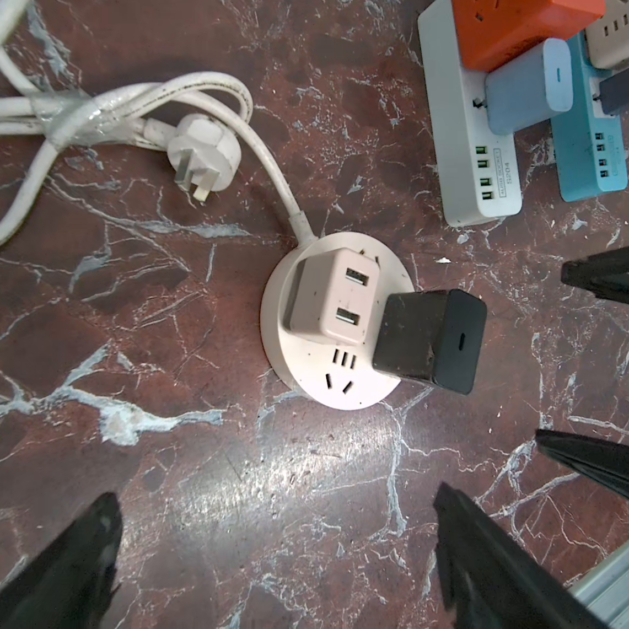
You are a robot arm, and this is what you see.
From the fingertips, the distance to the beige cube socket at [334, 308] comes to 89 millimeters.
Seen from the wrist camera, the orange cube adapter sits off the gripper axis vertically, at 134 millimeters up.
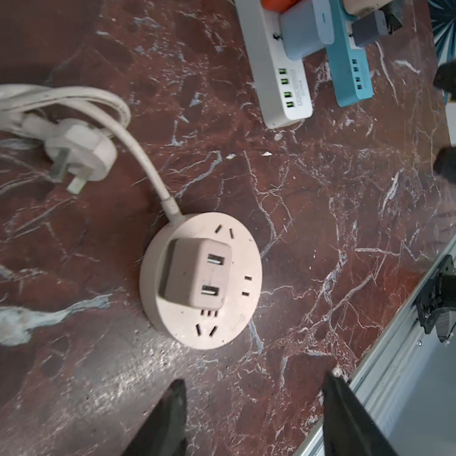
From the fingertips, the distance to the socket at [277, 73] comes to 281 millimeters.
Seen from the wrist camera, the plug at [80, 148] sits off the gripper axis vertically, at 41 millimeters up.
